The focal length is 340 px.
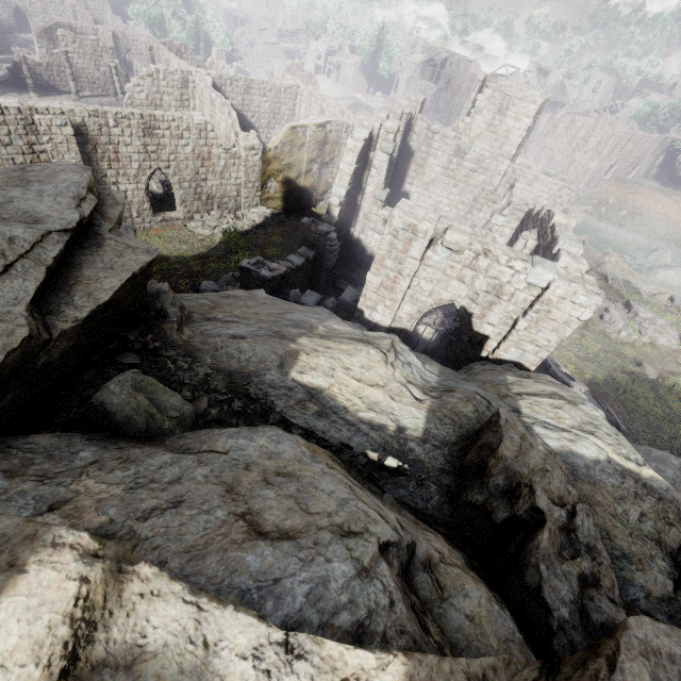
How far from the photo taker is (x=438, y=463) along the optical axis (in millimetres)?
4832

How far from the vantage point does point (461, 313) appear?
35.7ft

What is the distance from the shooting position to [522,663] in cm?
193

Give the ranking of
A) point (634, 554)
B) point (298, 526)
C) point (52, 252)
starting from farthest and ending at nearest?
point (634, 554) > point (52, 252) > point (298, 526)

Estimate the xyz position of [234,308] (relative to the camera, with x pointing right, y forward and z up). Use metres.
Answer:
(-2.40, 7.72, 0.74)

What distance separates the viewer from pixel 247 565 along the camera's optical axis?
2377mm

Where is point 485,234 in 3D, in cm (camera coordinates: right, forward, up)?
(794, 1861, 579)

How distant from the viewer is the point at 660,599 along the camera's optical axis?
169 inches

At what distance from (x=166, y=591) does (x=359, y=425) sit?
357 cm

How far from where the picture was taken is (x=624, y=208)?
46.4m

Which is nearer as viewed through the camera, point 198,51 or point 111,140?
point 111,140

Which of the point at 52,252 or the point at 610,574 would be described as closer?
the point at 610,574

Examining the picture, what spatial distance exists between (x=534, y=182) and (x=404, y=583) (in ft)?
110

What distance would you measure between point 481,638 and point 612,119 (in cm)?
7064

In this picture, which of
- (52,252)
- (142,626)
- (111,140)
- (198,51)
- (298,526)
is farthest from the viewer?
(198,51)

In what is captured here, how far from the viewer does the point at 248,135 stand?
72.9 ft

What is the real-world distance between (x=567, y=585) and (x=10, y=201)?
7964 mm

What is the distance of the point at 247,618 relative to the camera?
1745 mm

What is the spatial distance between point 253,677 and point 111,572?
2.72ft

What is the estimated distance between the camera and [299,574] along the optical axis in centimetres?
238

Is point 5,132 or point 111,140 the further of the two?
point 111,140

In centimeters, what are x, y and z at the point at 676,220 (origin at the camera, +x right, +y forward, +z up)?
(4424, 4488, 1578)

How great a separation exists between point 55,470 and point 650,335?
1128 inches
